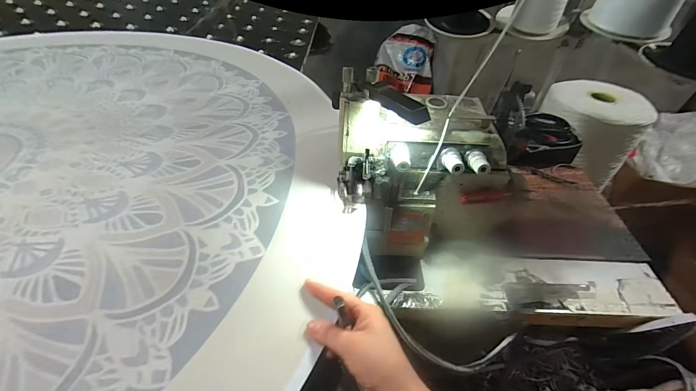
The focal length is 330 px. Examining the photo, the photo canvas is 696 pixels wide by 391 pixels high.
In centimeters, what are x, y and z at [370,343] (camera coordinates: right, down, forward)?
(2.2, 14.4, 31.9)

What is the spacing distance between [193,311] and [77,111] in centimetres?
48.8

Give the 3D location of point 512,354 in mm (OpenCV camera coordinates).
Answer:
(492, 474, 978)

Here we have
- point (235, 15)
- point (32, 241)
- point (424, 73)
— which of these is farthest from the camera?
point (424, 73)

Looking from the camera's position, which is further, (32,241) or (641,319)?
(641,319)

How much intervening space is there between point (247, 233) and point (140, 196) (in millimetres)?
162

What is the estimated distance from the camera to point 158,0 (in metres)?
1.167

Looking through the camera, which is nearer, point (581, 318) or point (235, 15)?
point (581, 318)

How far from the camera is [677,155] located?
1441 mm

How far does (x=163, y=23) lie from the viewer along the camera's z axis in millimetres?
991

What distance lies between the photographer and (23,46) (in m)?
0.796

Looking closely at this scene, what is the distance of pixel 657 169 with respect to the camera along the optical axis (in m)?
1.419

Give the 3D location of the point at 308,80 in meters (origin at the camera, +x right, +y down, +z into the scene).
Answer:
(-0.089, -0.255, 0.728)

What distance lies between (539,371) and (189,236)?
1028 millimetres

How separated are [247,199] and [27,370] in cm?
26.5

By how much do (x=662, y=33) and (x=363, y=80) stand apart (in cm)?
153.4

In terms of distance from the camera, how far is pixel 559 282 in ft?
1.664

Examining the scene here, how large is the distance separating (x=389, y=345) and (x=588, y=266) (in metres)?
0.427

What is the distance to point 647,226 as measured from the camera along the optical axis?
0.990 m

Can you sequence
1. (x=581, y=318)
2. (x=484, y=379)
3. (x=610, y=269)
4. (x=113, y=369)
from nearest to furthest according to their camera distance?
(x=113, y=369)
(x=581, y=318)
(x=610, y=269)
(x=484, y=379)

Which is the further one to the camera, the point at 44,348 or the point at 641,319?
the point at 641,319

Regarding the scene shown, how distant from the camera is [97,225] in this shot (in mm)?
403

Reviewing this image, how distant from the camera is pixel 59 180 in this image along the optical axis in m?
0.458
